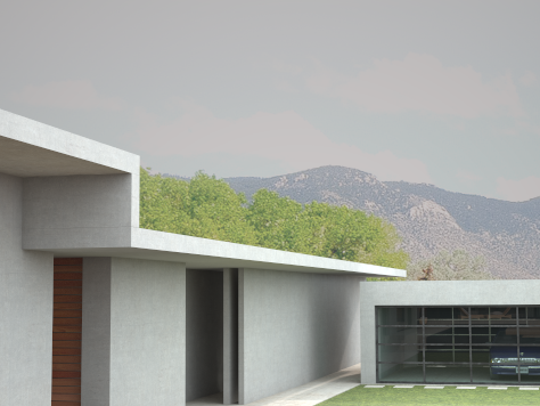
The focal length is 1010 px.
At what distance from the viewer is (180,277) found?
1844 cm

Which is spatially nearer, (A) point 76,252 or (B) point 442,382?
(A) point 76,252

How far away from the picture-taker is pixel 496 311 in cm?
2672

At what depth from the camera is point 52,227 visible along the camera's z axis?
12.8m

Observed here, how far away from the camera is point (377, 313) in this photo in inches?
1085

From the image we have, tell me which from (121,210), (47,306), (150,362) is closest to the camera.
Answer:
(121,210)

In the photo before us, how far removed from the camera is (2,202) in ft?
41.1

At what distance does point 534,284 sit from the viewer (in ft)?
86.5

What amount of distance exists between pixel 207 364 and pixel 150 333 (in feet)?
24.6

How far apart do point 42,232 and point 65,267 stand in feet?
10.6

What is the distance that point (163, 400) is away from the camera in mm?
17466

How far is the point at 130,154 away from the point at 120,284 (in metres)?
3.81

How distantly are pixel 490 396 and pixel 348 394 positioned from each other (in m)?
3.42

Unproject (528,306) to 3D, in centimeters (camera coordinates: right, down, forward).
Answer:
(683, 273, 2648)

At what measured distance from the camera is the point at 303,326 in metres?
27.6

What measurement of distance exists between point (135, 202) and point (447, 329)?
1610 cm

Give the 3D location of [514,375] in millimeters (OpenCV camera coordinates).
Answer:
(6458, 4564, 26452)

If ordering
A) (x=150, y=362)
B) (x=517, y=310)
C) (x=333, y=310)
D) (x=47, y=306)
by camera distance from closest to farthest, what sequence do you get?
(x=47, y=306)
(x=150, y=362)
(x=517, y=310)
(x=333, y=310)

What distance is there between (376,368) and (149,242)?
50.9ft

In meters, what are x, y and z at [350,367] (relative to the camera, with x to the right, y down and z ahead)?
(2.67, 5.46, 33.33)

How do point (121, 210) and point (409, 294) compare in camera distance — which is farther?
point (409, 294)

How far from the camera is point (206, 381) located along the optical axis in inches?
952

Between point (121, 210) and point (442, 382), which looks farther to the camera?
point (442, 382)
